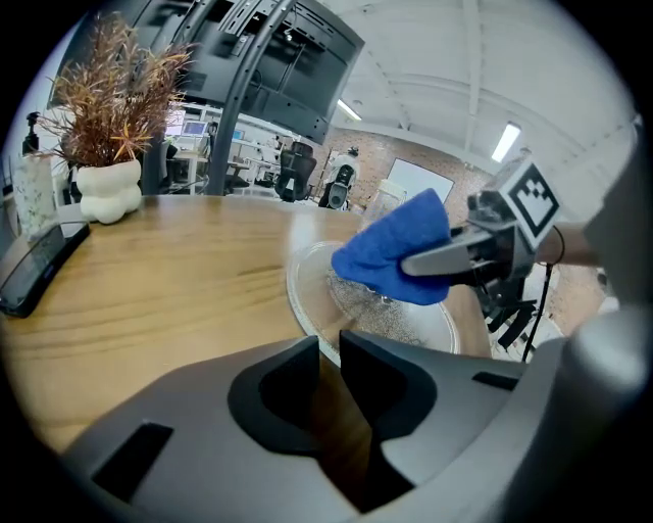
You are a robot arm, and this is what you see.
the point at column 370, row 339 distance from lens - 0.3 feet
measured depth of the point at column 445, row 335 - 0.5 feet
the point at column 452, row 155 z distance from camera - 8.2 feet
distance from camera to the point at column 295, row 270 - 0.6 feet
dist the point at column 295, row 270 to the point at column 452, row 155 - 14.3 feet
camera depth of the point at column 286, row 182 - 6.4 feet
